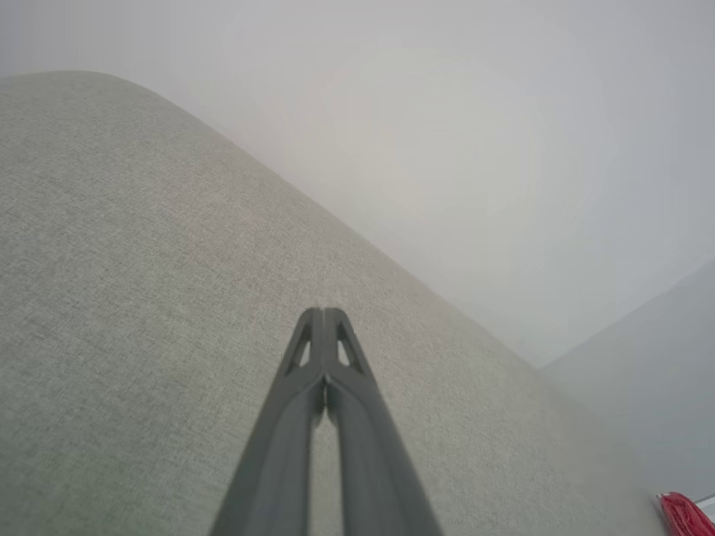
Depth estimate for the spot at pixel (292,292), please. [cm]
29.3 cm.

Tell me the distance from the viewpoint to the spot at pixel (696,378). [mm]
875 mm.

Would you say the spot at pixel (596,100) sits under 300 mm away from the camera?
No.

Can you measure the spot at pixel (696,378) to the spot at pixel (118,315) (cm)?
116.1 cm.

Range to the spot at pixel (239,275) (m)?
0.267 m.

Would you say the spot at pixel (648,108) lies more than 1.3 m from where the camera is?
No.

